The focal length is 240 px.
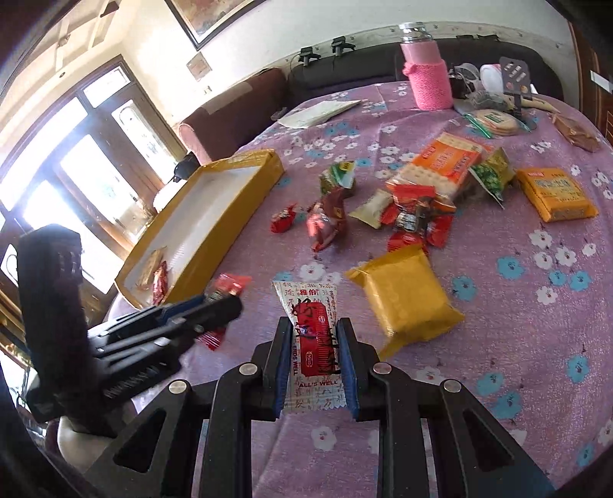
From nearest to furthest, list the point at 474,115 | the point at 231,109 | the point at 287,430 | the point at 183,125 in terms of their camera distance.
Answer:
1. the point at 287,430
2. the point at 474,115
3. the point at 183,125
4. the point at 231,109

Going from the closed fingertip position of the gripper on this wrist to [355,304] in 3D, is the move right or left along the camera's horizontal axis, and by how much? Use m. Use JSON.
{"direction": "right", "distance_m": 0.033}

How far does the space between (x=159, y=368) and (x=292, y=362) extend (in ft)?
0.200

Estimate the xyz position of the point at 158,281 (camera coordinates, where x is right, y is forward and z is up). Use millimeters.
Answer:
(-229, 296, -26)

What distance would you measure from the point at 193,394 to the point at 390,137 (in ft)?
1.211

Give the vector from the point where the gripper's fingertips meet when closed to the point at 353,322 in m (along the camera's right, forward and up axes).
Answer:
(0.029, 0.043, -0.007)

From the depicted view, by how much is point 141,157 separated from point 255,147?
9.637ft

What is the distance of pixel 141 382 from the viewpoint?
0.070m

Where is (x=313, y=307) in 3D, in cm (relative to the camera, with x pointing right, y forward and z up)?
(0.1, 11.8, -2.2)

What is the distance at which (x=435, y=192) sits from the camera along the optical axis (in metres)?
0.170

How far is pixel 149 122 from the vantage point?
85.10 inches

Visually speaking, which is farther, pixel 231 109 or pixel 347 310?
pixel 231 109

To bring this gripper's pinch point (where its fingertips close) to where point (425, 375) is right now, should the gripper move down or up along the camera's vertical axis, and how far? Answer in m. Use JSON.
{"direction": "down", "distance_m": 0.034}

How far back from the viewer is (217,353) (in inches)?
7.81

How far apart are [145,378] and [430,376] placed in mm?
156

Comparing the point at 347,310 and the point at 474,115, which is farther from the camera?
the point at 474,115

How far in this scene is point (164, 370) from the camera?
80mm

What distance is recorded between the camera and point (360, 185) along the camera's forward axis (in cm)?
26.6

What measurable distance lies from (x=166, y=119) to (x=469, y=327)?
144.75 inches

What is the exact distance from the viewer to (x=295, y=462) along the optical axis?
11.8cm

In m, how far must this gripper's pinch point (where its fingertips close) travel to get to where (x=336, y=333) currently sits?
0.022

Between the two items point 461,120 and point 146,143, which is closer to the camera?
point 461,120

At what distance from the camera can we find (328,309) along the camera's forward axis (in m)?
0.119

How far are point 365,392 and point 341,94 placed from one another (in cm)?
73.2

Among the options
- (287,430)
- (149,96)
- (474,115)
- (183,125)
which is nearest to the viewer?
(287,430)

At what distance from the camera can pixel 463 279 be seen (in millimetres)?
154

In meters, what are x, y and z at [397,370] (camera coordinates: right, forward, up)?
(0.030, 0.075, -0.038)
